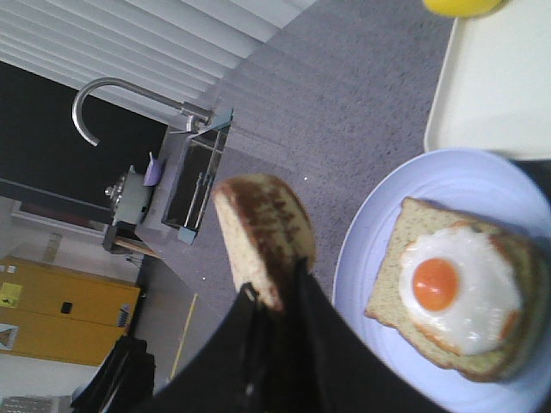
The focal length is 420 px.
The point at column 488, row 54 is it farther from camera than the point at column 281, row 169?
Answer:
no
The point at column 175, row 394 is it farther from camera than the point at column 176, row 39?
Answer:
no
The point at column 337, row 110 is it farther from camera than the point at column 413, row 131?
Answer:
yes
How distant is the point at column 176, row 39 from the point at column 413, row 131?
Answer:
80.9 centimetres
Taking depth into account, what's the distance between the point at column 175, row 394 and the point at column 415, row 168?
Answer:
32.3 centimetres
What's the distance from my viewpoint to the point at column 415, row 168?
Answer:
35.7 centimetres
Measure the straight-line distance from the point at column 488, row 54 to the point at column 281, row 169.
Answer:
35.1 centimetres
